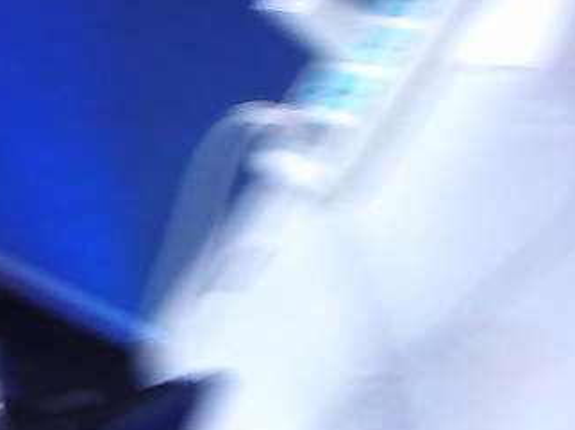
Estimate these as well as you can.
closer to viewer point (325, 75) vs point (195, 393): point (195, 393)
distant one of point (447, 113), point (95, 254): point (95, 254)
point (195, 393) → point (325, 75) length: 0.301 m
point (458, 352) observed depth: 0.437 m
